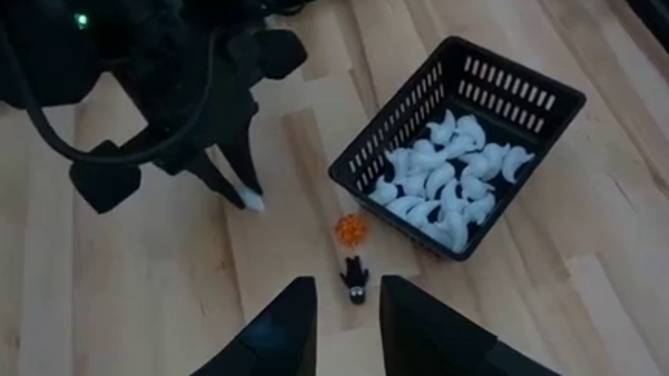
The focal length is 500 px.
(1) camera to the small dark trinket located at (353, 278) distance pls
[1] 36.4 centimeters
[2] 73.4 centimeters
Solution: 1
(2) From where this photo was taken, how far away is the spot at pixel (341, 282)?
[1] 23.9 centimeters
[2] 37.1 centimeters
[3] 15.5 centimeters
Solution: 2
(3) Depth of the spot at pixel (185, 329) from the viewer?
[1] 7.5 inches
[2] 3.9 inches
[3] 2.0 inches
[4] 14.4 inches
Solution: 4
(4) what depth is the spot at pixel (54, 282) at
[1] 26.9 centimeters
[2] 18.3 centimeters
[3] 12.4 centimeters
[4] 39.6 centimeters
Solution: 4
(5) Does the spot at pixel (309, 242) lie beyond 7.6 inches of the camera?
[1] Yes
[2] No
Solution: 1
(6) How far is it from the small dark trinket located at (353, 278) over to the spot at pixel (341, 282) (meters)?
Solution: 0.012 meters
